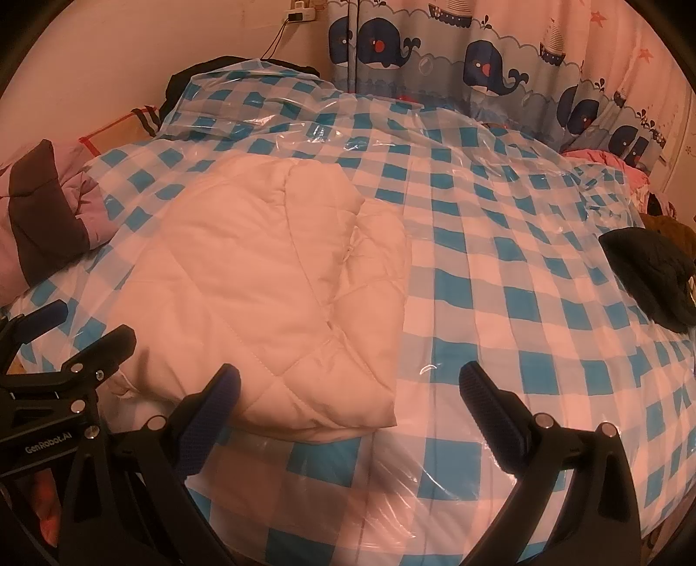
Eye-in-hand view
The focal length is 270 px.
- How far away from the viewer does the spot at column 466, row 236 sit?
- ~0.420 meters
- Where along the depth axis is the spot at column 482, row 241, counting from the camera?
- ~0.412 meters
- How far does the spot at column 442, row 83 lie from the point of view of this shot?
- ~0.777 meters
